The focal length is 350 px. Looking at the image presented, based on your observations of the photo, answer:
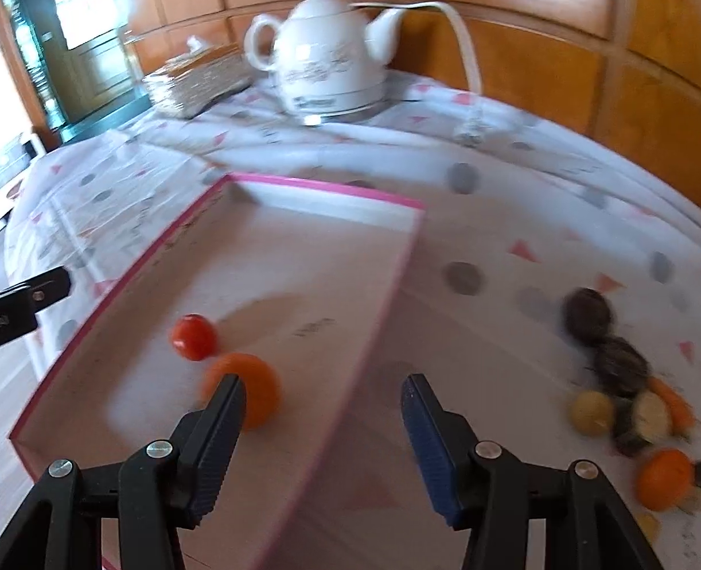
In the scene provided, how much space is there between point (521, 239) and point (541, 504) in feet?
0.789

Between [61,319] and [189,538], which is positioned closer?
[189,538]

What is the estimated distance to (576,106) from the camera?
32.5 centimetres

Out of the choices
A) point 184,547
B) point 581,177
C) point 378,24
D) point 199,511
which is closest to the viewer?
point 199,511

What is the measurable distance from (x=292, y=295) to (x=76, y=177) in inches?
19.34

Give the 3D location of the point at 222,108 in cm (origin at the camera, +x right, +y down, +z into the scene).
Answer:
(-20.9, -29.5, 50.9)

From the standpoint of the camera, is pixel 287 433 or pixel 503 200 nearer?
pixel 287 433

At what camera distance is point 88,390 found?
188 mm

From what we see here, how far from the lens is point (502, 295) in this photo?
228 millimetres

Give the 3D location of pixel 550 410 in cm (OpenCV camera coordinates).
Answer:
(11.9, 7.3, 17.5)

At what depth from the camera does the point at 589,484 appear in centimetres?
5.8

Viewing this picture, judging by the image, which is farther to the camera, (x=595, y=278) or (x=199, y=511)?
(x=595, y=278)

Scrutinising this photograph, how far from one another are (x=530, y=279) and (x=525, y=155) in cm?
19.0

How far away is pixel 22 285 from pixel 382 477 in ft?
0.681

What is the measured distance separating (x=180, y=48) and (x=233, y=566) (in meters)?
1.134

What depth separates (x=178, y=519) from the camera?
56mm

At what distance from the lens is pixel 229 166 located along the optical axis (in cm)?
36.5

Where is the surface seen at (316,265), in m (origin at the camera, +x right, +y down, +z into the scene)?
(-0.024, -0.014, 0.250)

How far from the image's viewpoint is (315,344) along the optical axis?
0.208 metres

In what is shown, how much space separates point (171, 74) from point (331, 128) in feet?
1.029

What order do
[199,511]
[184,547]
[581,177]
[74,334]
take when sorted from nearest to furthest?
[199,511]
[184,547]
[74,334]
[581,177]

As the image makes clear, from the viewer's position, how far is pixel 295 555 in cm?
13.2

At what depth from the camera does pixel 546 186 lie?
0.276 meters
